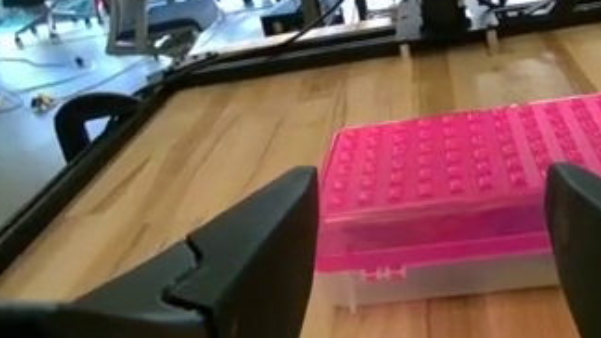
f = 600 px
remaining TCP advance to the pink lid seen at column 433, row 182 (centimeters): 20.3
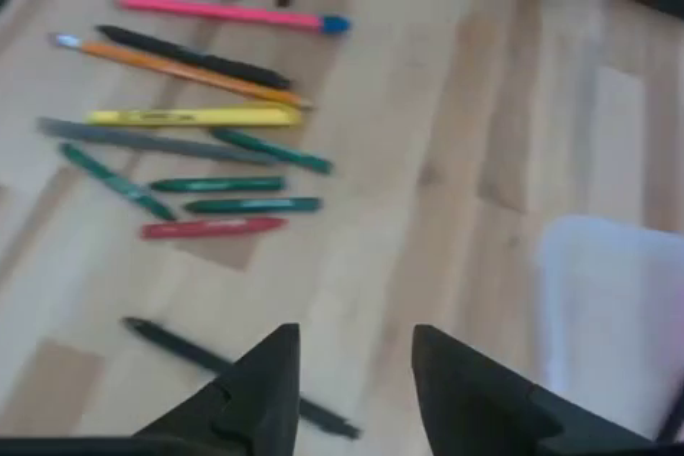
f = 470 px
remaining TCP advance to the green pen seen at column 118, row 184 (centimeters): 19.2
